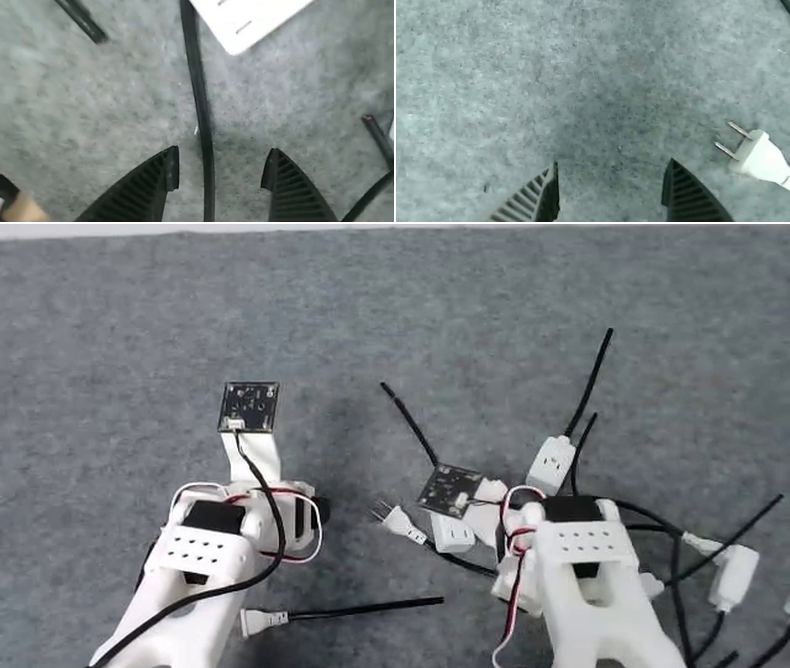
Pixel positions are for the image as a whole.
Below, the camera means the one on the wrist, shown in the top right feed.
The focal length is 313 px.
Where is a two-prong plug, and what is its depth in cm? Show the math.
Position in the image: (758, 157)
Edges: (758, 179), (773, 143)
Span in the image = sqrt((773 - 758)^2 + (179 - 143)^2) = 39 px
True span: about 2.0 cm
Distance = focal length * true span / span in the image = 313 * 2.0 / 39 = 16.1 cm
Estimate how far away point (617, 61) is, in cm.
16.2
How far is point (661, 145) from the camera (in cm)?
16.3
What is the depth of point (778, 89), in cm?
17.0
